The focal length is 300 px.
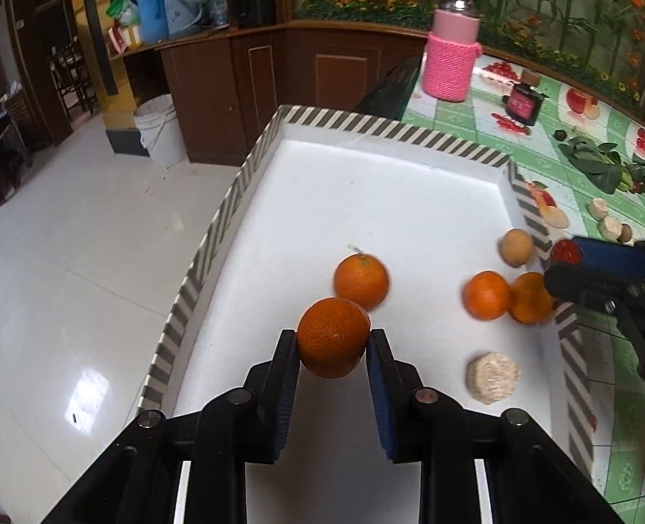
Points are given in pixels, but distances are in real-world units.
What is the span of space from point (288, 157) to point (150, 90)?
6.083ft

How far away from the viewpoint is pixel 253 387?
0.285 feet

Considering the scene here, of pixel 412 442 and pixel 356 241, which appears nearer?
pixel 412 442

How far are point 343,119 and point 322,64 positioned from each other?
115.2 centimetres

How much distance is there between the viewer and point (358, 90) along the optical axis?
1.19 meters

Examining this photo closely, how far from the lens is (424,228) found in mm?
216

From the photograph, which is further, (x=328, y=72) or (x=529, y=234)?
(x=328, y=72)

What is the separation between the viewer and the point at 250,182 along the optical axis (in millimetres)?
205

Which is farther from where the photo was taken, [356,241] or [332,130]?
[332,130]

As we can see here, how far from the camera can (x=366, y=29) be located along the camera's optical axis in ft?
3.06

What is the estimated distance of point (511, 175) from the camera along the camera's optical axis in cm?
23.6

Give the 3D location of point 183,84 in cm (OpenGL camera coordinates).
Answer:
(-68.3, 85.6, -118.3)

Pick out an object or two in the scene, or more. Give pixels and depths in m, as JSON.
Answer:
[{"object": "pale brown round fruit", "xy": [517, 247], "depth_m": 0.188}, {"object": "beige ridged disc", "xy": [493, 377], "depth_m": 0.133}, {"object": "white tray", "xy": [396, 193], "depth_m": 0.236}, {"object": "stemmed mandarin", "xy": [361, 280], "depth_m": 0.155}, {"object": "green tablecloth", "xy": [475, 104], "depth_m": 0.399}]

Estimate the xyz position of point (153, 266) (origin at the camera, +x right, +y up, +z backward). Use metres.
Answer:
(-0.709, -0.018, -1.135)

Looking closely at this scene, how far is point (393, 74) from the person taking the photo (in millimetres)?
462

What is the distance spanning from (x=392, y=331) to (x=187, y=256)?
1168 mm

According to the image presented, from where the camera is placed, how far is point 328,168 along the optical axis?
247mm

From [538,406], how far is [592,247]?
0.327ft
